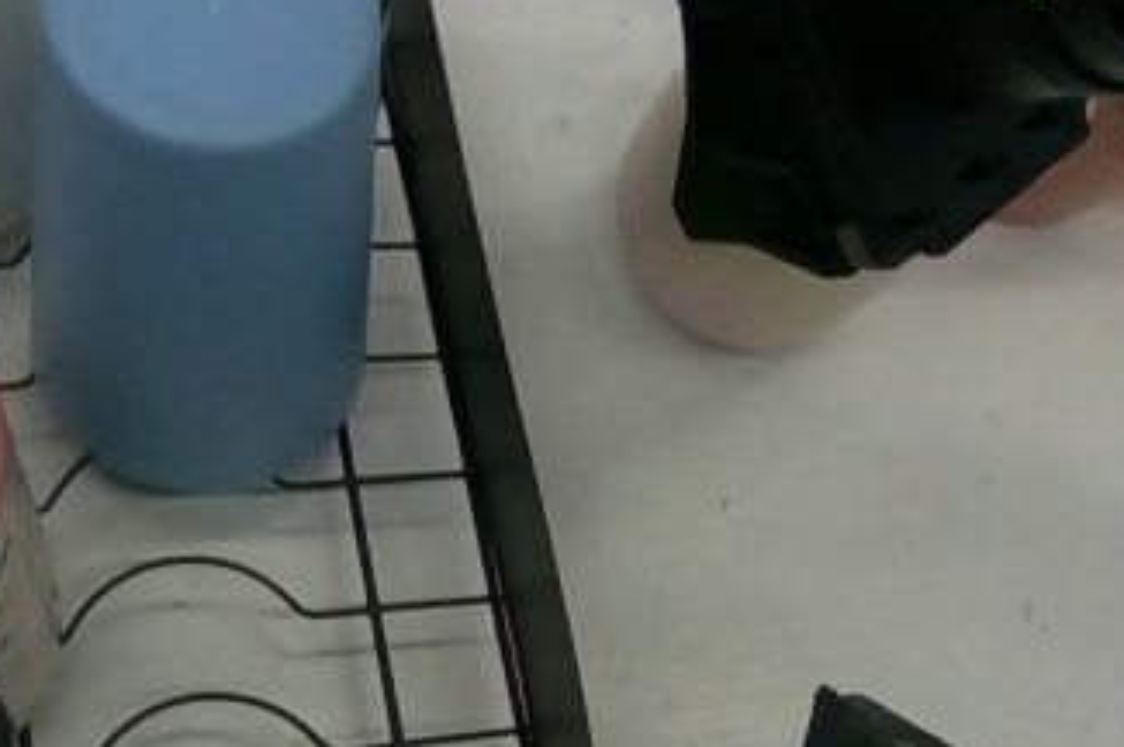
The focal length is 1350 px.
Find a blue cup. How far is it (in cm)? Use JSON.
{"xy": [209, 108], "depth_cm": 23.1}
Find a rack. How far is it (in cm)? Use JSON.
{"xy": [316, 703], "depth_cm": 35.9}
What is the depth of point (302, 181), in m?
0.246
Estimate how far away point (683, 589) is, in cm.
39.3
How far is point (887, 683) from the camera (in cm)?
39.6
